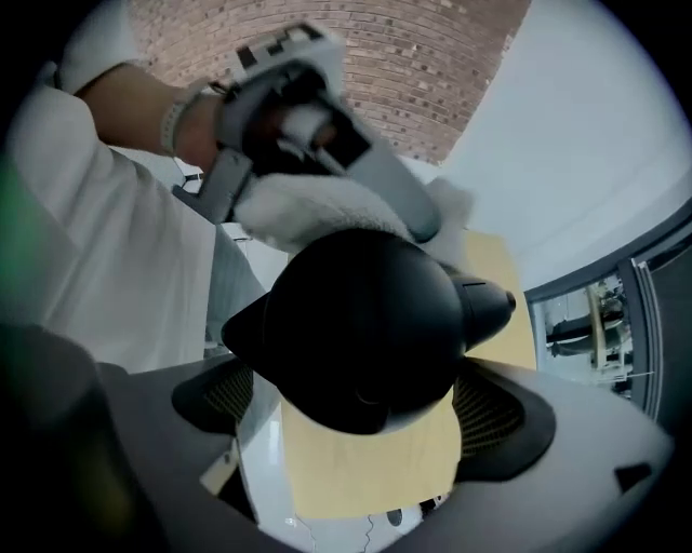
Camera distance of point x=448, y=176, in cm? 101.8
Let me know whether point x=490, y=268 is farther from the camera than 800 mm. no
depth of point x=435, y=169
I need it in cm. 112.7
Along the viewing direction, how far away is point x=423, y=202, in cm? 9.2
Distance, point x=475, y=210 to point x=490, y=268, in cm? 66.7
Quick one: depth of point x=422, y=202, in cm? 9.2
